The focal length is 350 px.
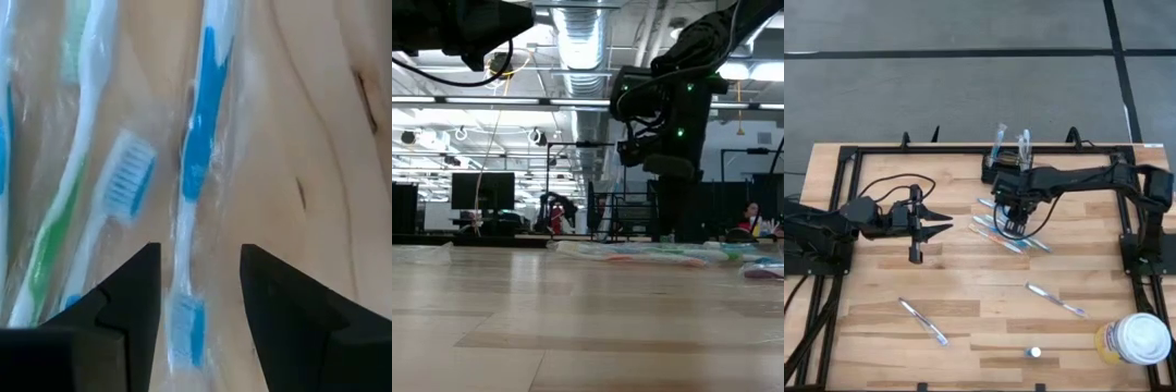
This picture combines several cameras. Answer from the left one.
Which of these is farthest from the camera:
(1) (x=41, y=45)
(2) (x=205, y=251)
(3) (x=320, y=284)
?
(2) (x=205, y=251)

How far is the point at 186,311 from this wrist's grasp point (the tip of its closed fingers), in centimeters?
4.0

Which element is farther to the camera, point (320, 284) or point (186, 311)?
point (186, 311)

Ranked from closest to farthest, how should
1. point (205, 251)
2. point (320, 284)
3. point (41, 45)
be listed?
1. point (320, 284)
2. point (41, 45)
3. point (205, 251)

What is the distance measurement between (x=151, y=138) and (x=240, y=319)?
0.269 ft

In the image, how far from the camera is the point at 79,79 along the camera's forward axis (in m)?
0.123

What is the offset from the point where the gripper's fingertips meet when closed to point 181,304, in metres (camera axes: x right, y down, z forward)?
(-0.008, 0.024, 0.029)

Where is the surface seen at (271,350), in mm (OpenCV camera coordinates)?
(17, 35, 82)

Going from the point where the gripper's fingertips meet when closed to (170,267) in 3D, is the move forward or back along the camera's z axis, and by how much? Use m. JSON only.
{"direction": "forward", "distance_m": 0.029}

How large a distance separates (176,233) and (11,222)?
6.1 cm

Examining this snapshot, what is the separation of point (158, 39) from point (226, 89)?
31mm

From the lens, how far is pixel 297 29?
13.5cm

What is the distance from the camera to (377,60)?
14.2 cm

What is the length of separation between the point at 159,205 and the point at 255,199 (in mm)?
38

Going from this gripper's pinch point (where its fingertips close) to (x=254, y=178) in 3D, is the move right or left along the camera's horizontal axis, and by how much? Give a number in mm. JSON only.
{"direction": "right", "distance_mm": 21}

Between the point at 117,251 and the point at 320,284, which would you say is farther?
the point at 117,251

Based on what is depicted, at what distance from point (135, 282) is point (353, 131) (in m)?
0.110

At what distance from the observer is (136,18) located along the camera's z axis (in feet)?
0.413

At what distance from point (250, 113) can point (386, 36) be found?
0.060m

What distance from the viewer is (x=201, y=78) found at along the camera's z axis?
5.09 inches

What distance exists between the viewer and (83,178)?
4.95 inches

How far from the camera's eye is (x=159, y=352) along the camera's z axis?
144 millimetres

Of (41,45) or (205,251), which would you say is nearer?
(41,45)

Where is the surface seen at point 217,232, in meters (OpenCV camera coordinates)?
(0.008, 0.014, 0.141)

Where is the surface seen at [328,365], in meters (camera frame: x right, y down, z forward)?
(0.021, 0.028, 0.059)

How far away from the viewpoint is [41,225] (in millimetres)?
127

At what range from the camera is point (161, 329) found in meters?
0.142
